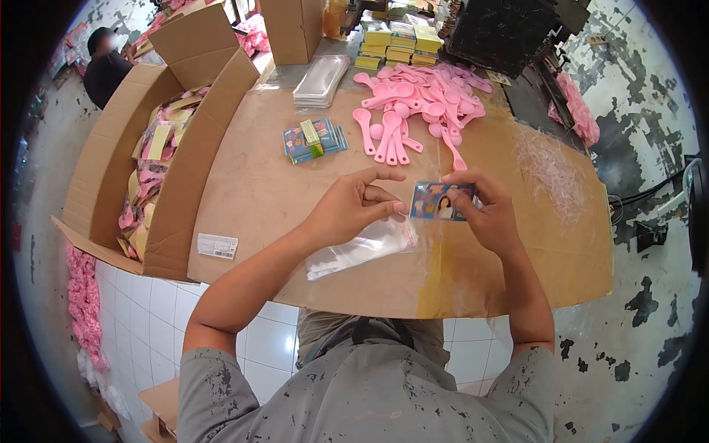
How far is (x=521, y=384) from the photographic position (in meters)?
0.198

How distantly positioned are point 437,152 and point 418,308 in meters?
0.299

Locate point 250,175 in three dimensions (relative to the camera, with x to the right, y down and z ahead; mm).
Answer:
(-208, -83, 389)

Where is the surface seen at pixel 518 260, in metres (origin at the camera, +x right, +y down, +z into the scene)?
(0.227, 0.060, 0.267)

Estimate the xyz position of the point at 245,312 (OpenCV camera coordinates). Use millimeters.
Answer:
(-173, 140, 289)

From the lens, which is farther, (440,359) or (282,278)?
(440,359)

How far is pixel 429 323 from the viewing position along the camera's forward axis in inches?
20.91

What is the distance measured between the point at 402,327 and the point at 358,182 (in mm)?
352

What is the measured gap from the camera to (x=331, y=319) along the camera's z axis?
51.3 centimetres

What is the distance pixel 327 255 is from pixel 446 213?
19.5cm

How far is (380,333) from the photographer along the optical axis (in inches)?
17.91

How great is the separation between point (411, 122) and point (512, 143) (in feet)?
0.888

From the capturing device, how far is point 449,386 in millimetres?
347

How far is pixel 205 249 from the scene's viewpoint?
1.141 ft

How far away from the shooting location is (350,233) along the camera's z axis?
11.41 inches

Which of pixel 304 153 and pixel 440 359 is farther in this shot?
pixel 440 359

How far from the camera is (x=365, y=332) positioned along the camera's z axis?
436mm

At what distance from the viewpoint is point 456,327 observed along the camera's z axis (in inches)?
44.07

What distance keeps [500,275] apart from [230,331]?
49.0 cm

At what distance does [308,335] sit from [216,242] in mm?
325

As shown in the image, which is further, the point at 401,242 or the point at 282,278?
the point at 401,242
